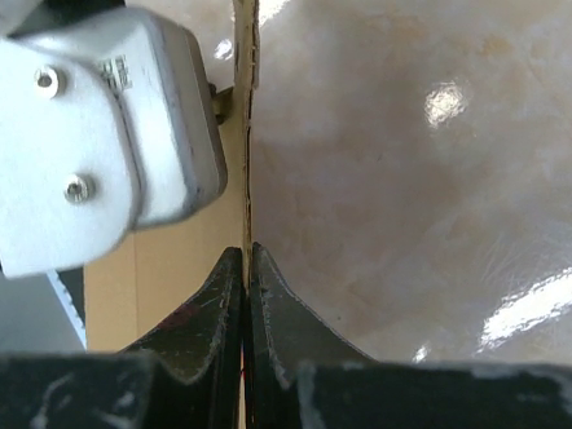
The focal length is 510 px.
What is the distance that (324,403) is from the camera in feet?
0.11

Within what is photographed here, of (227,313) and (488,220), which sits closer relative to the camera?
(227,313)

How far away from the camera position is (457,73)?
28.2 cm

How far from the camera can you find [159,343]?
0.263 feet

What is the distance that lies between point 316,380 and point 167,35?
7.5cm

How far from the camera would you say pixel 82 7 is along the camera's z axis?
8.8 centimetres

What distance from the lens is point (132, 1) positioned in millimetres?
352

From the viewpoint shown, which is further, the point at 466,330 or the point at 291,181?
the point at 291,181

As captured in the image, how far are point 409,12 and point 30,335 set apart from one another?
0.38 m

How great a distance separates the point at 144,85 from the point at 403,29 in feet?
0.77

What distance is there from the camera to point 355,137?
306 mm

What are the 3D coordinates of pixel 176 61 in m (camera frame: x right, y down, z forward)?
(-0.020, -0.029, 0.093)

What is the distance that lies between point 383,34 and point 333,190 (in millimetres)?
97

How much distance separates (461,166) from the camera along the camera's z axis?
28.7cm

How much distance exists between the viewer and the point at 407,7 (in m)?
0.29

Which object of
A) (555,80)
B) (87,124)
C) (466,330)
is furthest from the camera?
(466,330)

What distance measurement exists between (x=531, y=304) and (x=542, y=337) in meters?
0.02

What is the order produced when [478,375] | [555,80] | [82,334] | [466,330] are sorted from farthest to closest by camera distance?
[82,334], [466,330], [555,80], [478,375]

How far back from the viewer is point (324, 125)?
1.024ft

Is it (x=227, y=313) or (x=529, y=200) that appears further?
(x=529, y=200)

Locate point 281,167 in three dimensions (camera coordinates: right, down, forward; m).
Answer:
(-0.003, -0.030, 0.325)

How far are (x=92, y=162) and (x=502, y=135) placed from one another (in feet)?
0.80

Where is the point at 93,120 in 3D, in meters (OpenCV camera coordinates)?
(-0.035, -0.017, 0.090)
